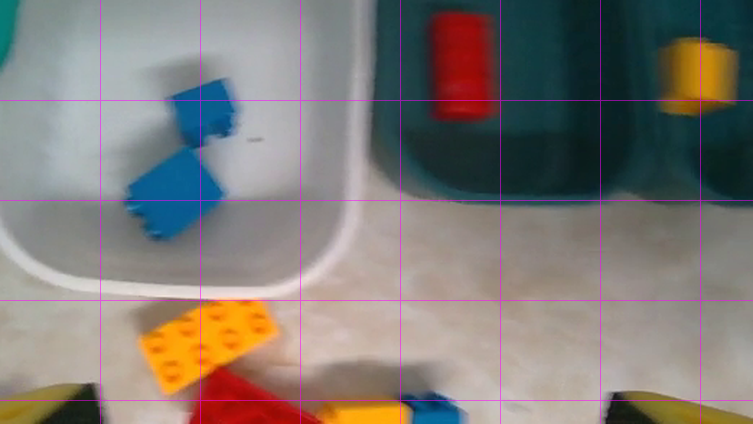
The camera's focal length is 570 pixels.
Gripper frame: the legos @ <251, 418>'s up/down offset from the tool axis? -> 15 cm down.
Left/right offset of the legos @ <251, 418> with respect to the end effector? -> 5 cm to the left.
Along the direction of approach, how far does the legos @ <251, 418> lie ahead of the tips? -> 14 cm.
